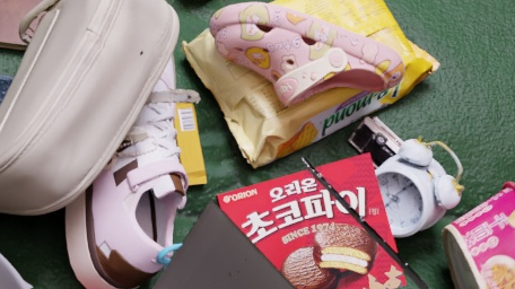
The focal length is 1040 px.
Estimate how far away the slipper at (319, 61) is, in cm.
100.8
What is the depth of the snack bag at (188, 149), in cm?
106.5
